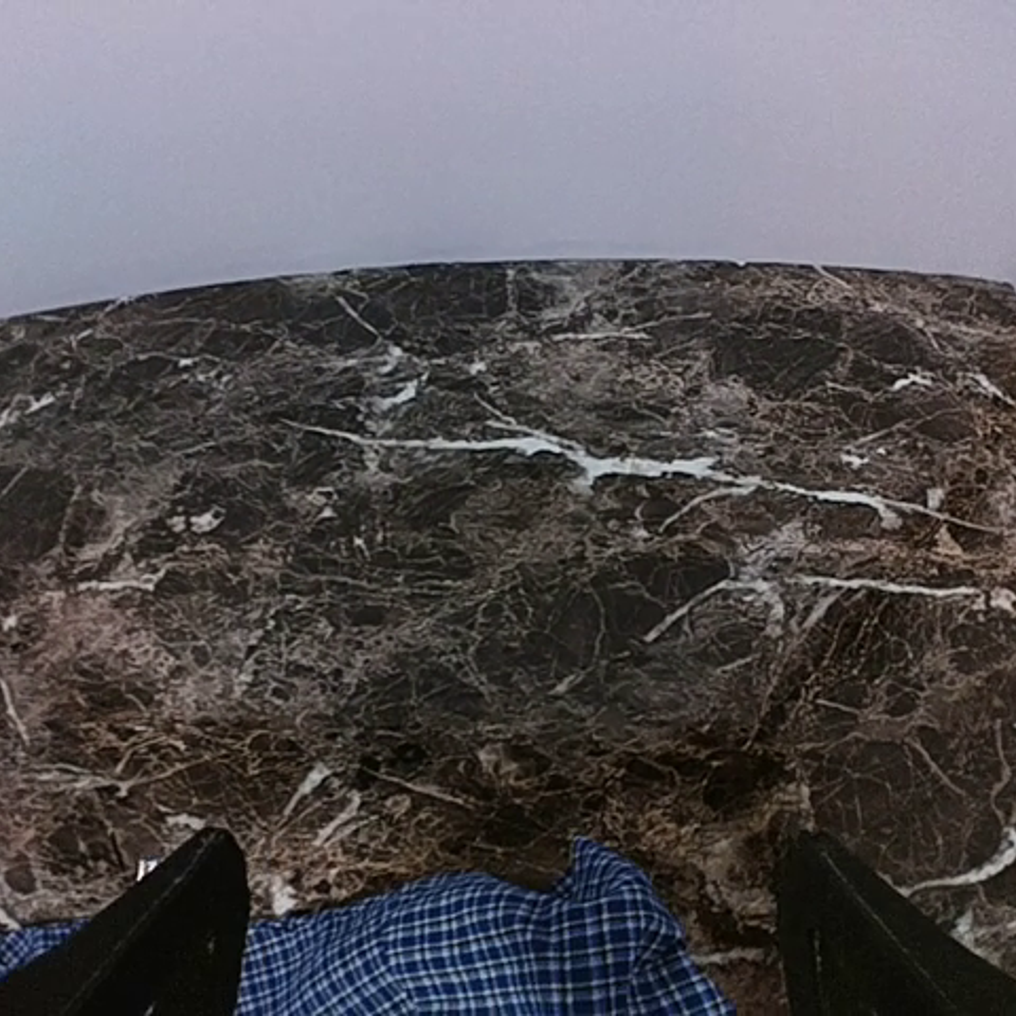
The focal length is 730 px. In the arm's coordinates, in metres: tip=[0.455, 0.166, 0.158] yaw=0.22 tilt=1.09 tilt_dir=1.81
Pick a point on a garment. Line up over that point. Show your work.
Garment: at (451, 942)
Going straight down, the gripper lands at: (531, 917)
Gap right in the picture ≈ -0.020 m
Gap up in the picture ≈ -0.006 m
Picture right, in the arm's axes = (cos(yaw), sin(yaw)) = (cos(0.22), sin(0.22)) = (0.976, 0.218)
Picture up, in the arm's axes = (-sin(yaw), cos(yaw)) = (-0.218, 0.976)
Move = gap right × picture right + gap up × picture up = -0.020 × (0.976, 0.218) + (-0.006) × (-0.218, 0.976) = (-0.018, -0.010) m
Goal = tip + move = (0.455, 0.166) + (-0.018, -0.010) = (0.437, 0.156) m
Distance to move = √((-0.018)² + (-0.010)²) = 0.021 m
Lined up before the move (within 0.02 m)? 0.021 ≥ 0.02, so no
